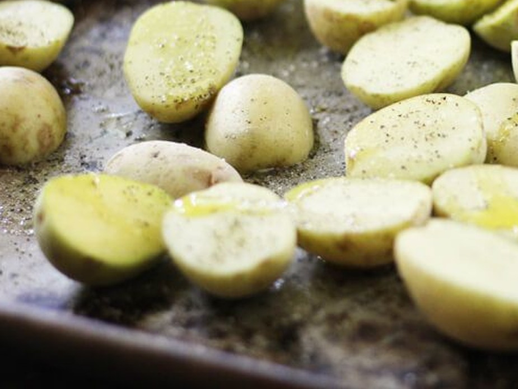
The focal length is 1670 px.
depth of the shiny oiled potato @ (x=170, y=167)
63.0 centimeters
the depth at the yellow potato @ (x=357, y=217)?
59.6 centimeters
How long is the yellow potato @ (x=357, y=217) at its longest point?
4.8 centimeters
